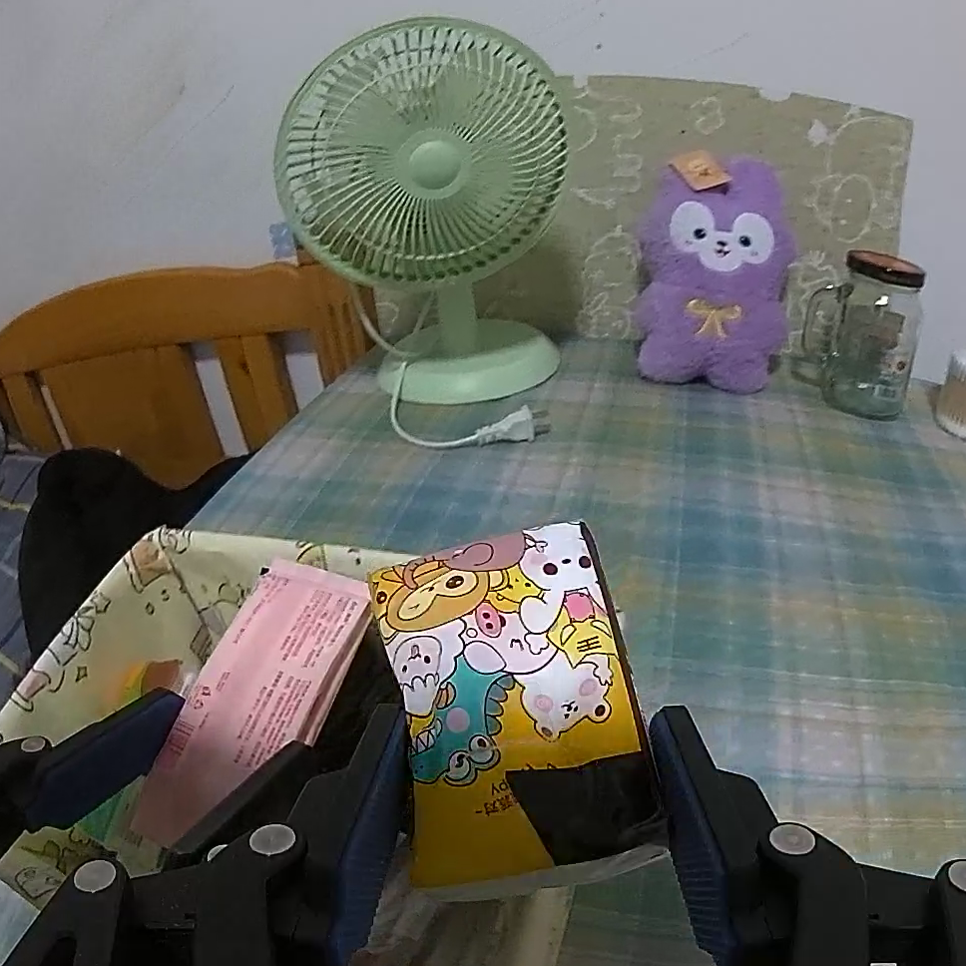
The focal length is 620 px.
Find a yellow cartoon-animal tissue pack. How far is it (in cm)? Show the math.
Position in the image: (505, 652)
Edges: (409, 731), (632, 691)
Span in pixels = √((632 − 409)² + (731 − 691)²) = 227 px
Actual span ≈ 4.2 cm
Distance from the camera = focal length × actual span ÷ span in pixels = 620 × 4.2 ÷ 227 = 11.5 cm
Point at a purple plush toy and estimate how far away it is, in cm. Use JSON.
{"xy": [716, 250], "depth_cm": 46.0}
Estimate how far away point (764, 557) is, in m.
0.353
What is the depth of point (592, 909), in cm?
20.7
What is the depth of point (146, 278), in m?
0.638
